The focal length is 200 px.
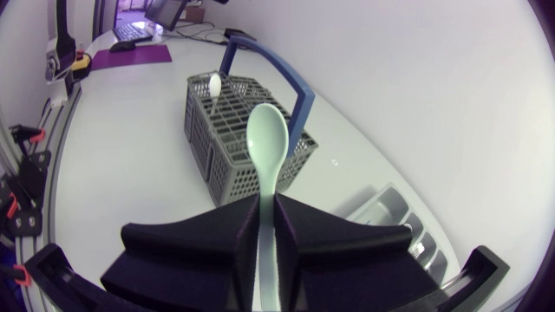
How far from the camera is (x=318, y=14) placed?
72.5 centimetres

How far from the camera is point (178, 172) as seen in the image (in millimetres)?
316

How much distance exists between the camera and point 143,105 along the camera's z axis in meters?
0.41

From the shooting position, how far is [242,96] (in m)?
0.32

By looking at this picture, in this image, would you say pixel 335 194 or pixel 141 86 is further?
pixel 141 86

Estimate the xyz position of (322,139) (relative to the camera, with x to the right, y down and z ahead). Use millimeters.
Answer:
(149, -17, 546)

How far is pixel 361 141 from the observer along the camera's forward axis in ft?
2.05

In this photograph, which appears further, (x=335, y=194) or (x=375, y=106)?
(x=375, y=106)

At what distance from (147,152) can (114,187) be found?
0.10 metres

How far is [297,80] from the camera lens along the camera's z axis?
20.8 cm

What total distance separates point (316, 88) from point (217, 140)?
27.75 inches

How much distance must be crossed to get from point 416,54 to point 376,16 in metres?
0.20

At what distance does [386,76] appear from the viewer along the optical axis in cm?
56.8

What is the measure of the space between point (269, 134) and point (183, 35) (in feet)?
3.69

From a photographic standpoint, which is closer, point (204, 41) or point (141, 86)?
point (141, 86)

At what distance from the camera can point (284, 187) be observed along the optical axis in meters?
0.35

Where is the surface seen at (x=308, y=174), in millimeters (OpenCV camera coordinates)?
(84, 62, 421)
